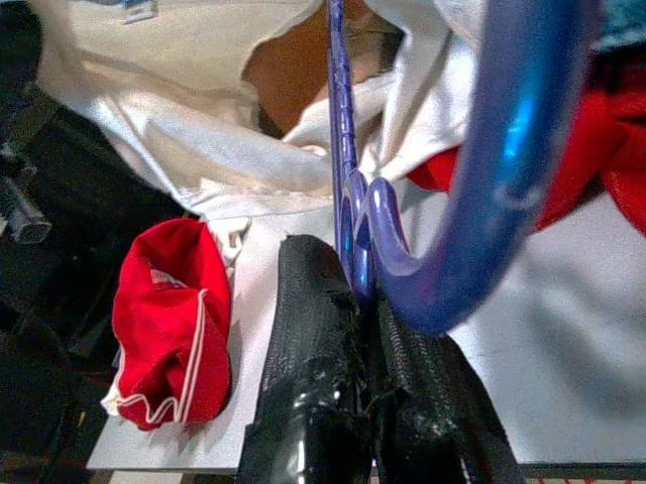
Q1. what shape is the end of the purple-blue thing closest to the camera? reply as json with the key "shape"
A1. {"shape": "curved"}

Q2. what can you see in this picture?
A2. there's a purple-blue hanger, black gripper fingers, a bundled red cloth, some white fabric and more red fabric on a pale surface.

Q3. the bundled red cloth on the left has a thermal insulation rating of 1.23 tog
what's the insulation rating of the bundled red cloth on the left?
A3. 1.23 tog

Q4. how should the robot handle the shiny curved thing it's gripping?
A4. keep a firm grip on it and move slowly so its curved ends don't snag on the fabric.

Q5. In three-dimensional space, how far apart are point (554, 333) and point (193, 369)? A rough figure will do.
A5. 0.31 m

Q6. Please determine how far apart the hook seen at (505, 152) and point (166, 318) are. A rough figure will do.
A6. 0.45 m

